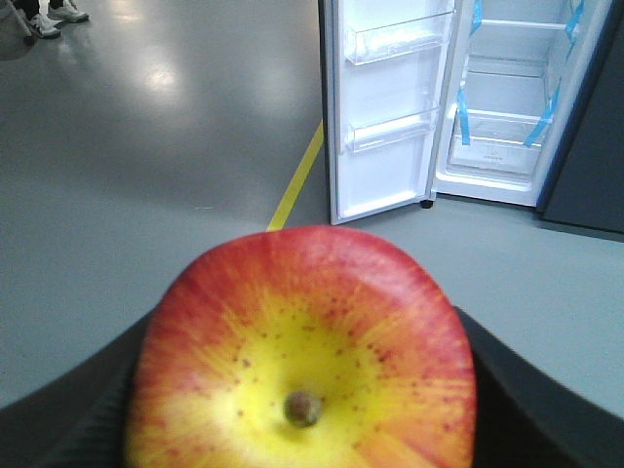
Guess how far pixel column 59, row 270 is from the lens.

1.68 m.

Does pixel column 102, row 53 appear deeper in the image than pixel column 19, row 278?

Yes.

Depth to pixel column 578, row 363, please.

1.31 m.

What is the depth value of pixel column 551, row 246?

1.61 m.

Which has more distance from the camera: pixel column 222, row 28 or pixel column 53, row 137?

Pixel column 222, row 28.

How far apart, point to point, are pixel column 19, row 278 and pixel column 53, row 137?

0.86 m.

